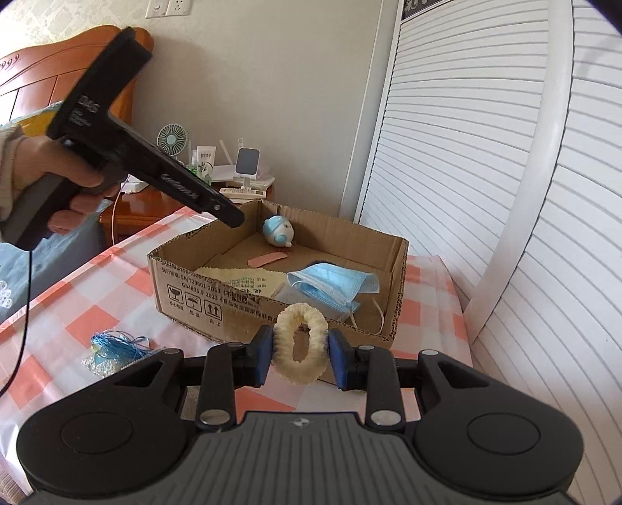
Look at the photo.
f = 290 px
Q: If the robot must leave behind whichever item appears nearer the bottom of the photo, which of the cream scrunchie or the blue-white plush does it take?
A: the blue-white plush
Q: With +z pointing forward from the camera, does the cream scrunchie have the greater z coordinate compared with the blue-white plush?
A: no
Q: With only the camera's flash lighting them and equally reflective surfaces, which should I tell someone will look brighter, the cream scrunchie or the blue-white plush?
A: the cream scrunchie
